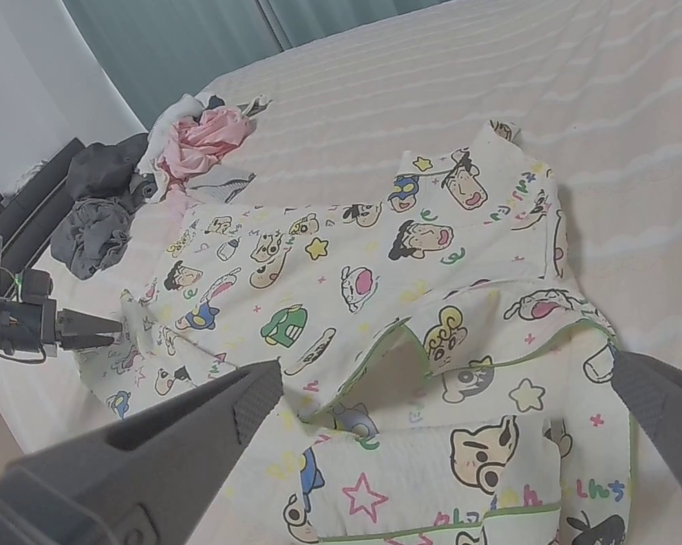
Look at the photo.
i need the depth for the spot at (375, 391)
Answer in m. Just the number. 0.268
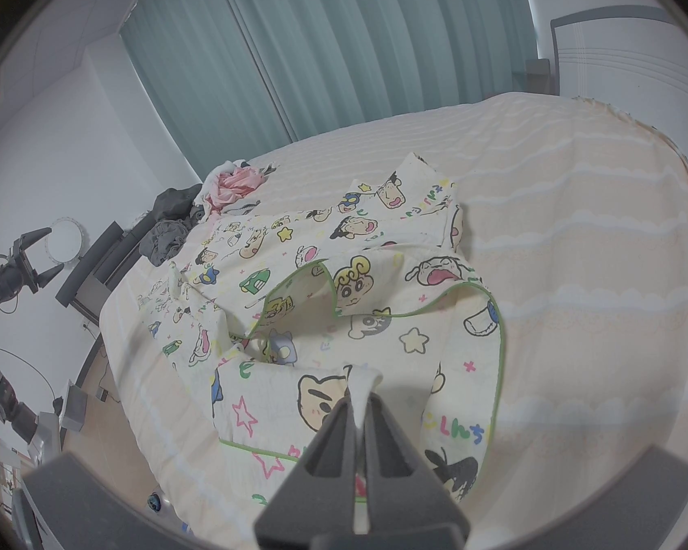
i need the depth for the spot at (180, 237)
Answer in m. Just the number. 0.620
